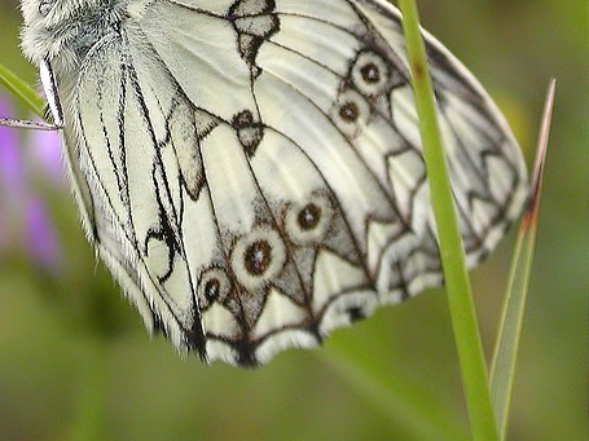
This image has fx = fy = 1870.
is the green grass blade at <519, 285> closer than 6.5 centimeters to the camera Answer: no
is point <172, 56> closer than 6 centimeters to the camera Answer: no
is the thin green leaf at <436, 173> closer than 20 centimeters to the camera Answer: yes
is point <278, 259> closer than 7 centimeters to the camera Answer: no
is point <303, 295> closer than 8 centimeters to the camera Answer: no
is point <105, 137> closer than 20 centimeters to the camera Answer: yes
